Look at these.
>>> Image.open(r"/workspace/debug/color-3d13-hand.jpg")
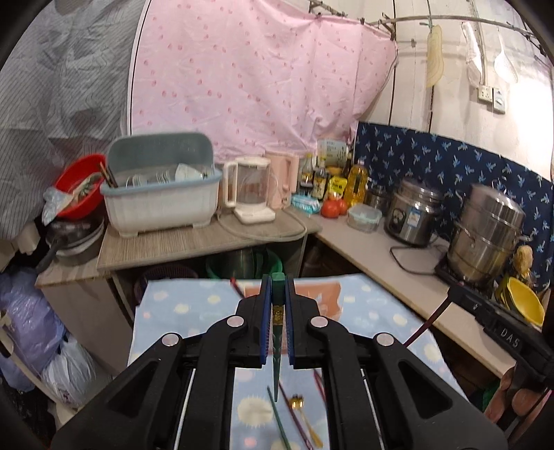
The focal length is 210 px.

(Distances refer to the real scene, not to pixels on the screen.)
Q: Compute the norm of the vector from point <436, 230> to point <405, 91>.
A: About 33.5 inches apart.
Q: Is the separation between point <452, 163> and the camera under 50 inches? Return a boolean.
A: True
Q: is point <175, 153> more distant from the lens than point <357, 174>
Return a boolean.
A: False
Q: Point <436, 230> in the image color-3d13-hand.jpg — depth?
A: Depth: 36.4 inches.
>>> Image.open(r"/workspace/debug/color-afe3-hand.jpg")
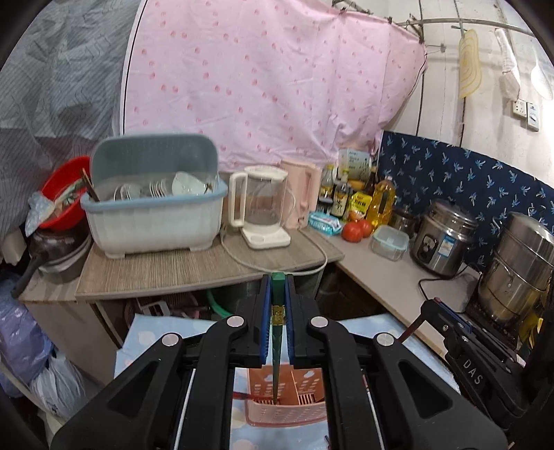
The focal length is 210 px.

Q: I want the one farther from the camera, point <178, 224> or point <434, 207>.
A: The more distant is point <434, 207>.
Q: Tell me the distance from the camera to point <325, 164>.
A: Around 39.9 inches.
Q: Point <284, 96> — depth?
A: Looks like 28.6 inches.
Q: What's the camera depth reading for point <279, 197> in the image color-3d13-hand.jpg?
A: The camera is 35.8 inches from point <279, 197> in the image color-3d13-hand.jpg.
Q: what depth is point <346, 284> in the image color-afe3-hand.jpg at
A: Roughly 32.0 inches from the viewpoint.
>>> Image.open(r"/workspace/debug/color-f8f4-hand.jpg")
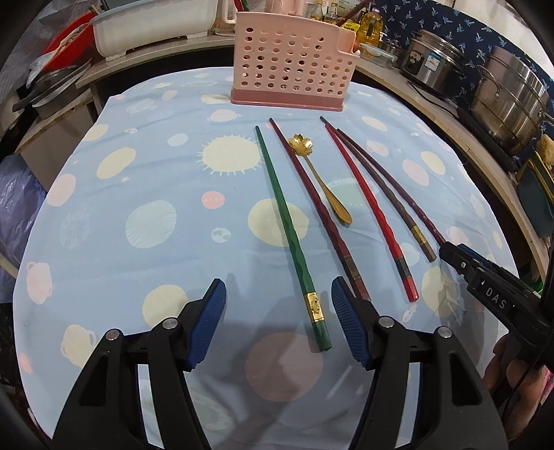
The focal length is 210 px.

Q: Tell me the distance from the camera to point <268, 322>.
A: I'd estimate 4.9 inches.
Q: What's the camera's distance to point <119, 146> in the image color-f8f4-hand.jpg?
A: Approximately 7.8 inches.
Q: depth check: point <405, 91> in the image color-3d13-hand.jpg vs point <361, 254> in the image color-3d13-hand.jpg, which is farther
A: Point <405, 91> in the image color-3d13-hand.jpg, by depth.
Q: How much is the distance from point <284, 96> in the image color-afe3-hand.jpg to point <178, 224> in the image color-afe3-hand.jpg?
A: Estimated: 24.2 inches.
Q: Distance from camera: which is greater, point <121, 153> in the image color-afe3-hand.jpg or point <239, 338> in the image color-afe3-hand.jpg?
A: My answer is point <121, 153> in the image color-afe3-hand.jpg.
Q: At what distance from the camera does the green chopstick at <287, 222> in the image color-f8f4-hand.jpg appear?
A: Maybe 6.6 inches.
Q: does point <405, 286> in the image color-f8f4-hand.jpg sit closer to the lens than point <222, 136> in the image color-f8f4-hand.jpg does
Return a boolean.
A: True
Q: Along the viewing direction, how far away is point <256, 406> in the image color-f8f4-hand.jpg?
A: Roughly 3.6 inches.
